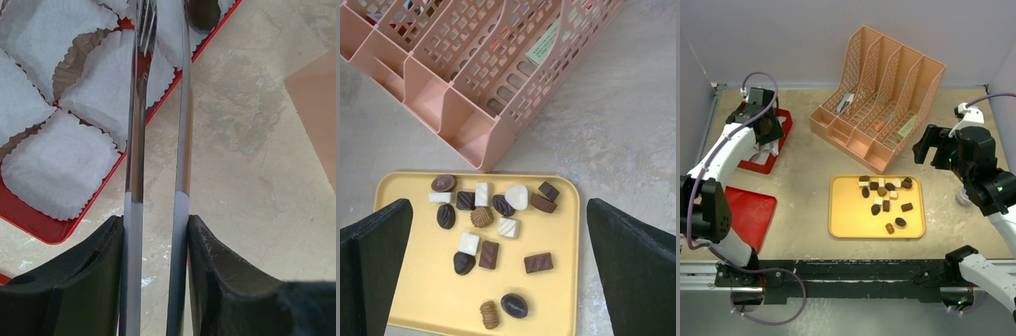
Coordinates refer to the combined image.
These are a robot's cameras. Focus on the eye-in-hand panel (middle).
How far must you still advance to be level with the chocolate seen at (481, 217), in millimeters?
Estimated 129 millimeters.

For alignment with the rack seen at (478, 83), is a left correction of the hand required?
Yes.

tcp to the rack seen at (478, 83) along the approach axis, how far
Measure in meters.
0.279 meters.

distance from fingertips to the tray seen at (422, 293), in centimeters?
approx 34.5 centimeters

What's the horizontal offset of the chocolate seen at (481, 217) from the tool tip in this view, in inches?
Probably 1.0 inches left.

